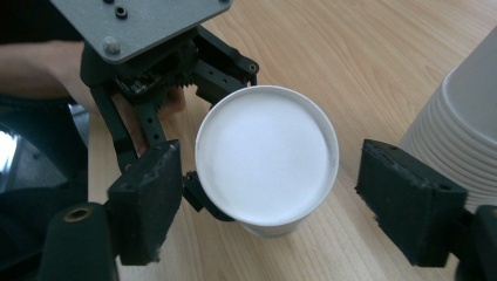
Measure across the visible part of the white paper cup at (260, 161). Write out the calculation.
Actual size ≈ 7.3 cm
Edge pixels: (216, 205), (316, 106)
Apparent size = sqrt((316 - 216)^2 + (205 - 106)^2) = 141 px
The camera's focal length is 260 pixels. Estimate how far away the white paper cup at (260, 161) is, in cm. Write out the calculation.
Distance from the camera = focal length * actual size / apparent size = 260 * 7.3 / 141 = 13.5 cm
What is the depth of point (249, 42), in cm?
35.3
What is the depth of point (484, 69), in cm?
12.1
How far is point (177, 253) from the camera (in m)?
0.204
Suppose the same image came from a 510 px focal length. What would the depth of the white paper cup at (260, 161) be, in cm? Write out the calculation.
Distance from the camera = focal length * actual size / apparent size = 510 * 7.3 / 141 = 26.4 cm
